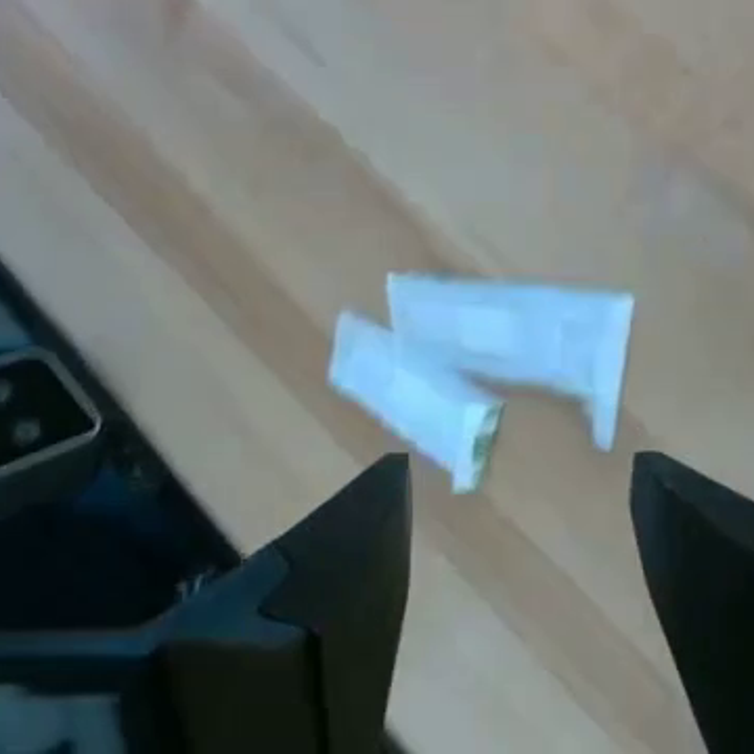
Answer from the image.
Prompt: To put the white printed packet at <539, 336> where the small pale narrow packet at <417, 394> is, should it go right or left in the photo?
Response: left

Prompt: i'm wondering: would 4 centimeters forward leave the fingertips short of the small pale narrow packet at <417, 394>? Return a boolean.
Response: true

Prompt: Would the fingertips overshoot the white printed packet at <539, 336> if the gripper advanced 3.3 centimeters? Return a boolean.
Response: false

